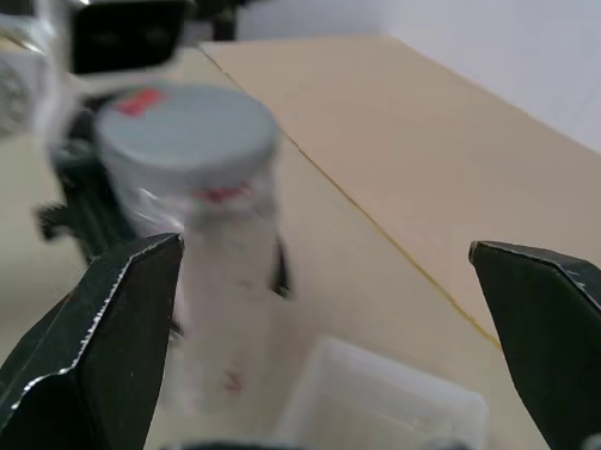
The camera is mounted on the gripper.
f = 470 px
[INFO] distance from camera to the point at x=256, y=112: 14.3 cm.
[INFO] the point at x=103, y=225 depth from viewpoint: 16.4 cm.
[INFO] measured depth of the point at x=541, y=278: 7.9 cm.
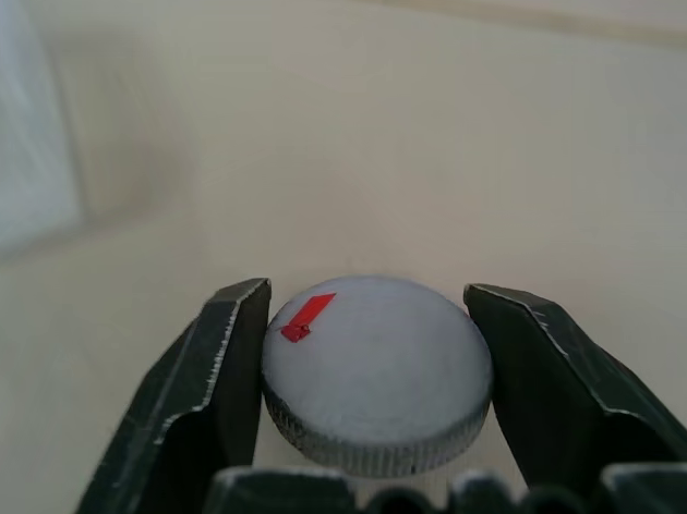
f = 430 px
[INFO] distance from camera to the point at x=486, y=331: 9.2 cm.
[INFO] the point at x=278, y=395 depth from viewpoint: 7.9 cm.
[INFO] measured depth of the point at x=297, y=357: 8.3 cm.
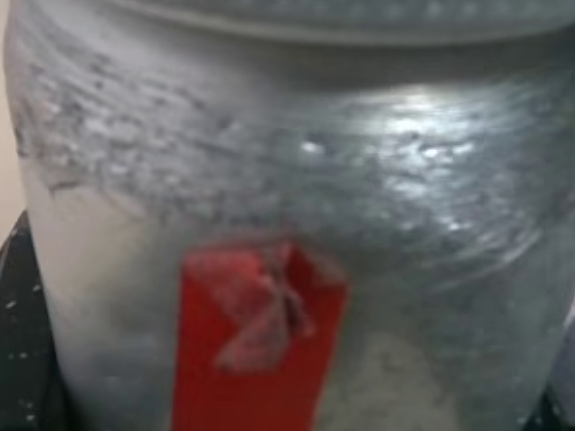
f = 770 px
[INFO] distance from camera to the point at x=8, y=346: 6.3 cm.
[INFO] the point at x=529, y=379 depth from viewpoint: 6.4 cm.
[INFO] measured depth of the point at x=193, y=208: 5.4 cm.
